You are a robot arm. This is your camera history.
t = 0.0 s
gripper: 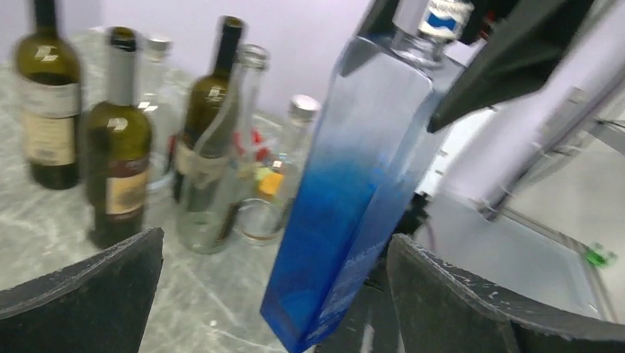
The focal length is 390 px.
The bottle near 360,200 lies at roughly 24.1 centimeters from the camera.
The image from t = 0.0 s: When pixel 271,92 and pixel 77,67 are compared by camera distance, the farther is pixel 271,92.
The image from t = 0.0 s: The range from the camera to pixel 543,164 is 78.7 centimeters.
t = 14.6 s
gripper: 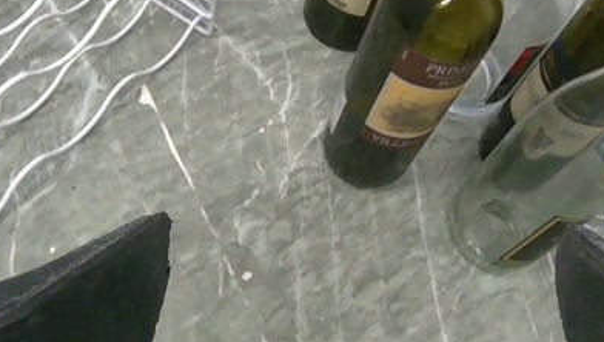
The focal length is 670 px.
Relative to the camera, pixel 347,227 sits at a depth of 51.3 centimeters.
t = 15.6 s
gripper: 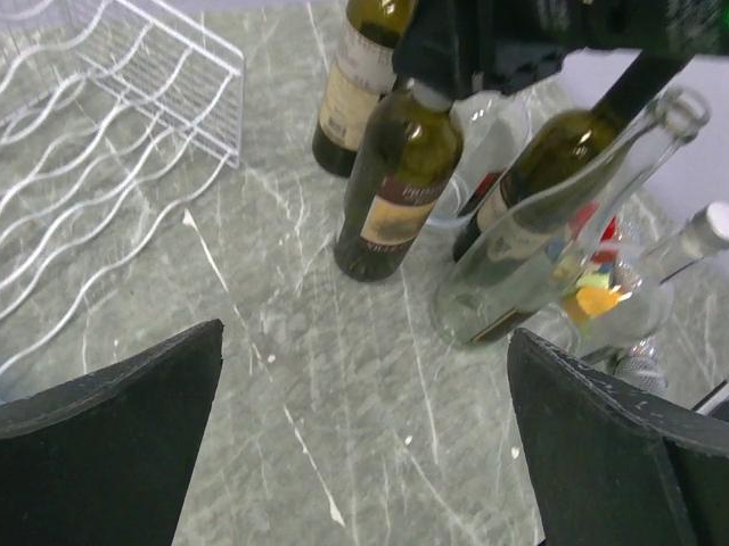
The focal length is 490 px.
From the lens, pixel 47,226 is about 44.7 centimeters away.
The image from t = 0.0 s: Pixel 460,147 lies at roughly 55.2 centimeters from the camera.
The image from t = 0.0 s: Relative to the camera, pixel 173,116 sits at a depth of 53.9 centimeters.
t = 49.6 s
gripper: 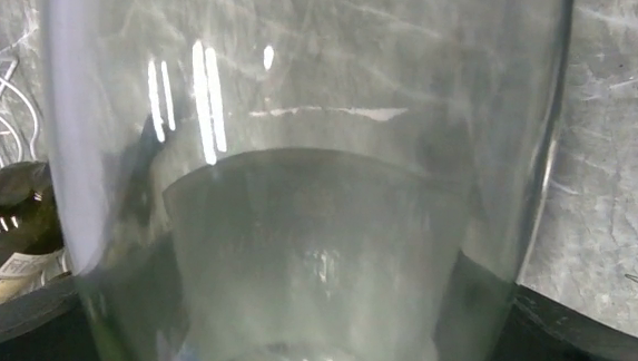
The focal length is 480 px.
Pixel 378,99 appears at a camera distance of 25.0 centimeters.
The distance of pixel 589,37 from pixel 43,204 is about 35.7 centimeters.
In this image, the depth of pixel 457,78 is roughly 22.9 centimeters.
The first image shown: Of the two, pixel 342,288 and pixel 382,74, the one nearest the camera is pixel 382,74.
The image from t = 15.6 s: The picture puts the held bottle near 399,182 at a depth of 35.9 centimeters.
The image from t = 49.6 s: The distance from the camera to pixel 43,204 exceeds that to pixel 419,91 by 11.3 centimeters.
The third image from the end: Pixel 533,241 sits 45.1 centimeters from the camera.
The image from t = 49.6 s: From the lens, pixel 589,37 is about 20.0 centimeters away.
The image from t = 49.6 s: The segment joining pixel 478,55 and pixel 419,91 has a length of 3.2 centimeters.
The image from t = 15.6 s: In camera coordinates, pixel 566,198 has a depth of 34.3 centimeters.
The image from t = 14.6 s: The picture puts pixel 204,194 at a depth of 50.3 centimeters.
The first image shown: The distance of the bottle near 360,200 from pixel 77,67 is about 39.7 centimeters.
